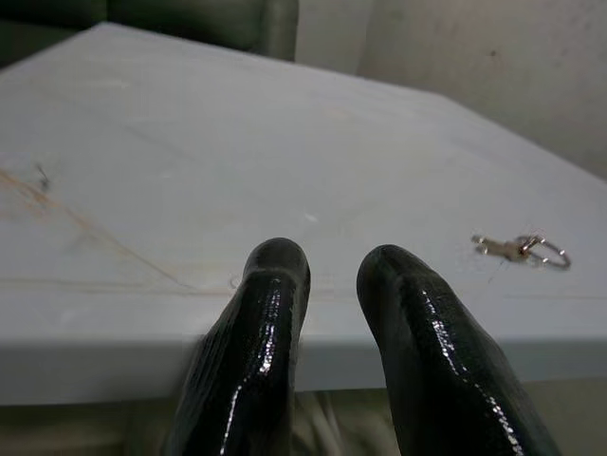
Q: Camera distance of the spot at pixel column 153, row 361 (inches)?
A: ~6.2 in
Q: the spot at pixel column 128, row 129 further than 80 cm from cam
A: no
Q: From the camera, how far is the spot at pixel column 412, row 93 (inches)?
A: ~34.2 in
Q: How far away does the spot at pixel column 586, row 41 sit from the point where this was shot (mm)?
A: ~825 mm
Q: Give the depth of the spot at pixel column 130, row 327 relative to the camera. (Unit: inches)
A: ~6.3 in
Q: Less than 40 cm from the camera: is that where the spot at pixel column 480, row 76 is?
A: no
